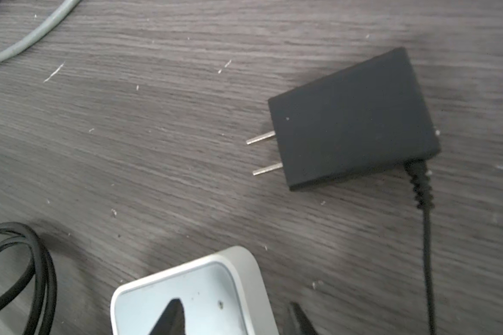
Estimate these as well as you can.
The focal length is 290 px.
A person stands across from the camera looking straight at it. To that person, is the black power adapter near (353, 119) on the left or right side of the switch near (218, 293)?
left
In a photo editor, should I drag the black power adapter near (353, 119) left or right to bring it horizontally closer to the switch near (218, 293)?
left
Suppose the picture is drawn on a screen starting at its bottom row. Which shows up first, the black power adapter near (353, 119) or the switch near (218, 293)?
the switch
